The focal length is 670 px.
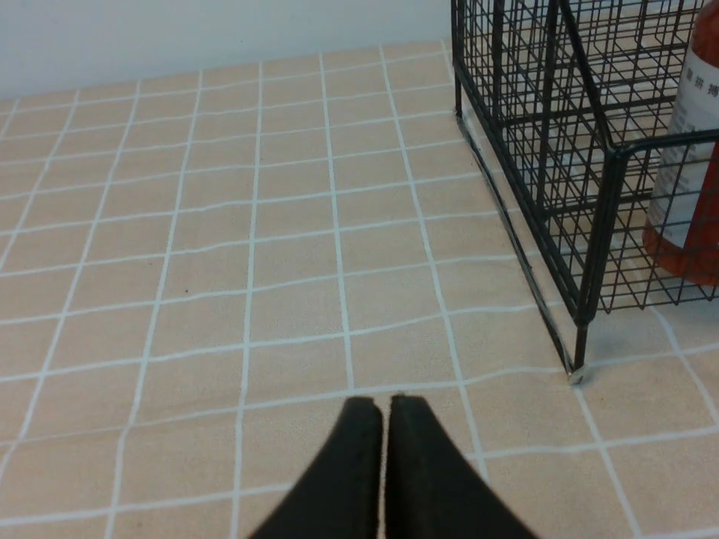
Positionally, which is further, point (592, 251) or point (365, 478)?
point (592, 251)

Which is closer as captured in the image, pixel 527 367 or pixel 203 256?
pixel 527 367

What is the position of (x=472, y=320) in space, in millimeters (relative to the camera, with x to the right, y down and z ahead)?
(56, 25, 333)

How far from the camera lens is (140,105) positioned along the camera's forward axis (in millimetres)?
542

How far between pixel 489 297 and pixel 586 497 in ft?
0.379

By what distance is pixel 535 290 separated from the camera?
342 millimetres

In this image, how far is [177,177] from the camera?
459 mm

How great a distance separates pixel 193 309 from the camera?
1.177 ft

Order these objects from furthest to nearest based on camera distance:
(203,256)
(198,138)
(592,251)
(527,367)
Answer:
(198,138)
(203,256)
(527,367)
(592,251)

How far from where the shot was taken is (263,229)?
1.331 feet

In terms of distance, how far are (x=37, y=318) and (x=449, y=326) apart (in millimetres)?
218

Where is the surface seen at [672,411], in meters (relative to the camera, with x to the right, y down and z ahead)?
(0.131, 0.060, 0.283)

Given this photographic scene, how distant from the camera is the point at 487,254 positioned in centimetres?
37.0

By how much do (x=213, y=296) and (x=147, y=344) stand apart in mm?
43

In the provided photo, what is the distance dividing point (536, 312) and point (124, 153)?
1.043 feet

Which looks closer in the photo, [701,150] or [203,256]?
[701,150]

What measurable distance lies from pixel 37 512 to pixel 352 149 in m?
0.292

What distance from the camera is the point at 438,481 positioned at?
0.084 m

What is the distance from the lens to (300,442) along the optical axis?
287 mm

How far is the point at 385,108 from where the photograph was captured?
50.3 cm

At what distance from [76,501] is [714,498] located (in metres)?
0.249

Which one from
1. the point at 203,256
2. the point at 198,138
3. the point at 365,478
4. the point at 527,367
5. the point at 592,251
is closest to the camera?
the point at 365,478

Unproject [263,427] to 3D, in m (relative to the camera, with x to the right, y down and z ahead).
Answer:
(-0.042, 0.069, 0.296)
